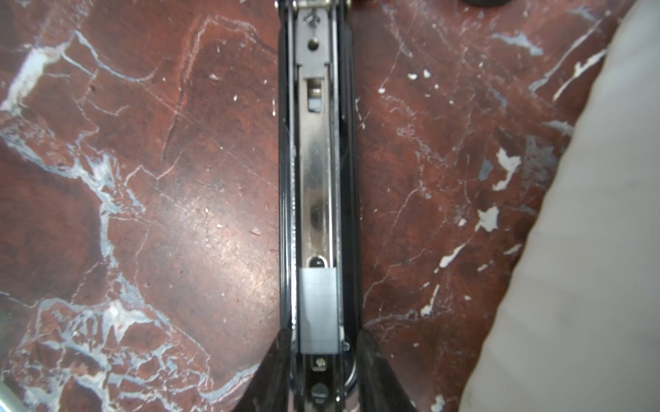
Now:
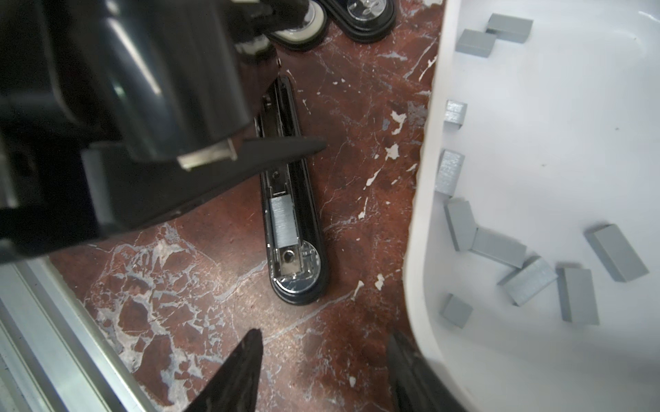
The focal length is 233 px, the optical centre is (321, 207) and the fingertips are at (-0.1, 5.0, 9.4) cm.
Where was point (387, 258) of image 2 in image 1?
[453, 375]
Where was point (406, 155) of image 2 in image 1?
[509, 227]
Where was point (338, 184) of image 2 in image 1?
[397, 257]
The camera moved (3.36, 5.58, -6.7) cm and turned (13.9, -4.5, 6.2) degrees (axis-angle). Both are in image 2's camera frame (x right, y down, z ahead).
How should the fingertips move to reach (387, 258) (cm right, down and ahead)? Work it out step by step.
In image 1: (453, 375)
Lens distortion: small
Without the rotation = (453, 375) rotated by (-13.9, 4.5, -6.2) degrees = (544, 474)
Shift in y = 474 − 258 = 216 px
Pixels from centre = 474 − 207 = 267 px
Depth = (focal length × move down − pixels from centre × move ahead) / shift = (233 × 5.58 − 267 × (-6.7)) / 216 = (1300.14 − (-1788.9)) / 216 = 3089.04 / 216 = 14.3 cm
Right of the camera ≈ 4.1 cm
Down from the camera ≈ 2.9 cm
Offset = (right, down, depth) − fingertips = (4.1, 2.9, 14.3) − (-0.1, 5.0, 9.4) = (4.2, -2.1, 4.9) cm
Between the fingers? no
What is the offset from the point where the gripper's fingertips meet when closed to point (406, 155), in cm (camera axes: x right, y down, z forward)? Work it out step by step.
In image 1: (509, 227)
Lens distortion: small
Without the rotation = (509, 227) rotated by (-13.9, 4.5, -6.2) degrees = (555, 265)
Shift in x = 555 − 406 = 149 px
Pixels from centre = 555 − 321 = 234 px
Depth = (focal length × move right − pixels from centre × move ahead) / shift = (233 × 3.36 − 234 × (-6.7)) / 149 = (782.88 − (-1567.8)) / 149 = 2350.68 / 149 = 15.8 cm
Right of the camera ≈ 5.8 cm
Down from the camera ≈ -3.3 cm
Offset = (right, down, depth) − fingertips = (5.8, -3.3, 15.8) − (-0.1, 5.0, 9.4) = (5.9, -8.3, 6.4) cm
Between the fingers? no
